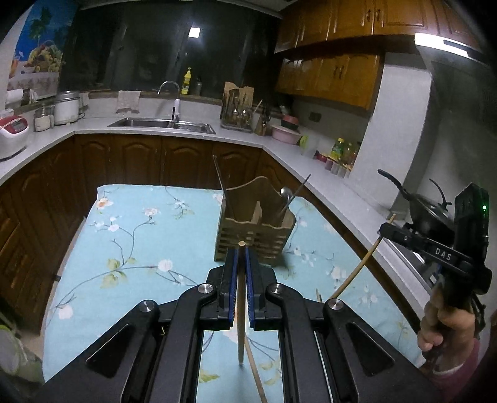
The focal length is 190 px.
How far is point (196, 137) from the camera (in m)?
1.219
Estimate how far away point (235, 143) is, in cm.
132.5
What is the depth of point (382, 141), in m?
0.742
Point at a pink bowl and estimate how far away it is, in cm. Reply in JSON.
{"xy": [282, 133], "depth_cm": 165.4}
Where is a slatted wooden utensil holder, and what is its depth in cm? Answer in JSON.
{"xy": [256, 202], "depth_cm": 41.0}
